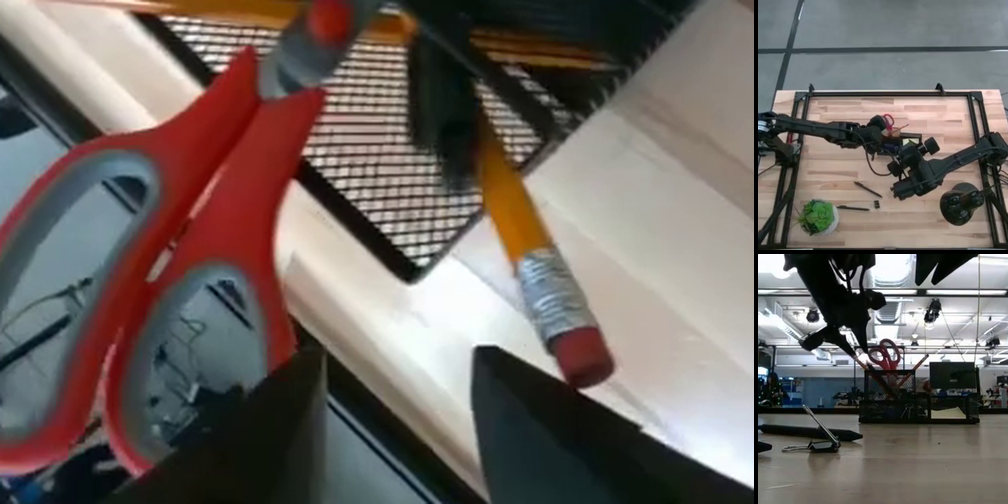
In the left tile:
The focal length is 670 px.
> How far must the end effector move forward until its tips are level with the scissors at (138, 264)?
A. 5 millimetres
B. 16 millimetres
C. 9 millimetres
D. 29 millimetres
D.
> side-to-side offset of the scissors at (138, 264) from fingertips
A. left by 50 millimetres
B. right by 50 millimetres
A.
